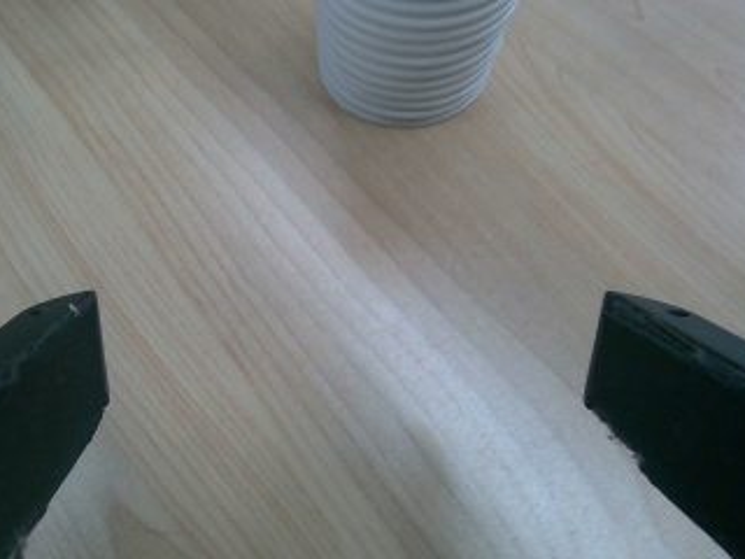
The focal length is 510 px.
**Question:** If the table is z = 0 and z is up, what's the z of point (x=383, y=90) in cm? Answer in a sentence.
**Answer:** Relative to the table, the height of point (x=383, y=90) is 1.9cm.

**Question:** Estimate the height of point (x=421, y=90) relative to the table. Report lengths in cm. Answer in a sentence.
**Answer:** Measured up from the table, point (x=421, y=90) is at 2.0cm.

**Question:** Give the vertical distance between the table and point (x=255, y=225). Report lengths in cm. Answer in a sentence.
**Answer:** Measured up from the table, point (x=255, y=225) is at 0.0cm.

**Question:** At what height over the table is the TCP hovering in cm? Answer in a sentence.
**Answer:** The tool tip's height over the table is 5.8cm.

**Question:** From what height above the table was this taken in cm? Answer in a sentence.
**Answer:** The camera is 16.4cm above the table.

